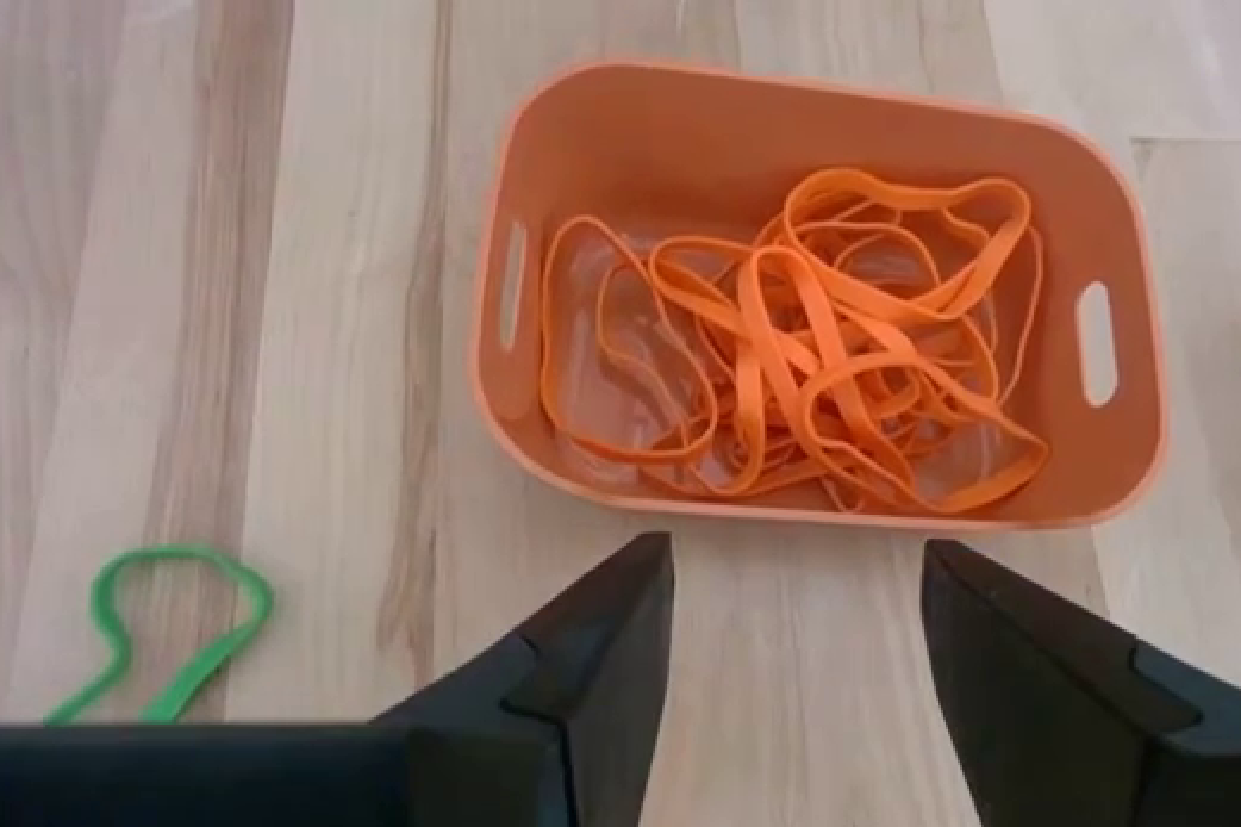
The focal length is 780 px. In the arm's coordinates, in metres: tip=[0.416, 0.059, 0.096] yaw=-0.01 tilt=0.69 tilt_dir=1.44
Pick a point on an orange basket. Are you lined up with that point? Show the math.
Orange basket: pixel (799, 96)
Where the gripper would land if it went straight down: (731, 625)
Error right in the image ≈ 0.009 m
Error up in the image ≈ 0.120 m
Image right, in the arm's axes = (cos(yaw), sin(yaw)) = (cos(-0.01), sin(-0.01)) = (1.000, -0.010)
Image up, in the arm's axes = (-sin(yaw), cos(yaw)) = (0.010, 1.000)
Move = error right * image right + error up * image up = 0.009 * (1.000, -0.010) + 0.120 * (0.010, 1.000) = (0.010, 0.120) m
Goal = tip + move = (0.416, 0.059) + (0.010, 0.120) = (0.426, 0.179) m
Distance to move = sqrt(0.010^2 + 0.120^2) = 0.120 m
Lined up (within 0.02 m)? 0.120 >= 0.02, so no
